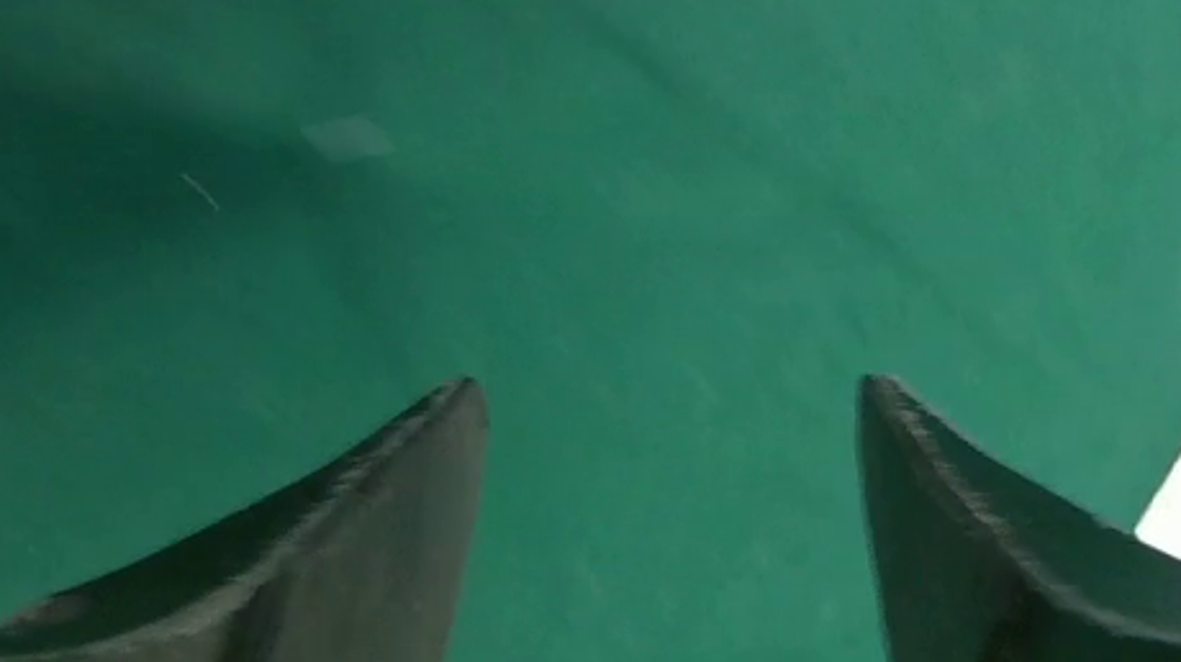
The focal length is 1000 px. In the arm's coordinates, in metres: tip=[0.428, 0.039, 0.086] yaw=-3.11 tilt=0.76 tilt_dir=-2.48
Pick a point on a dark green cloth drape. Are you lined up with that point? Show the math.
Dark green cloth drape: pixel (281, 137)
Where the gripper would land if lowered vertically: (471, 235)
Error right in the picture ≈ -0.032 m
Error up in the picture ≈ 0.027 m
Picture right, in the arm's axes = (cos(yaw), sin(yaw)) = (cos(-3.11), sin(-3.11)) = (-1.000, -0.032)
Picture up, in the arm's axes = (-sin(yaw), cos(yaw)) = (0.032, -1.000)
Move = error right × picture right + error up × picture up = -0.032 × (-1.000, -0.032) + 0.027 × (0.032, -1.000) = (0.033, -0.026) m
New position = tip + move = (0.428, 0.039) + (0.033, -0.026) = (0.461, 0.013) m
Length of the move = √(0.033² + (-0.026)²) = 0.042 m
Lined up (within 0.02 m)? 0.042 ≥ 0.02, so no
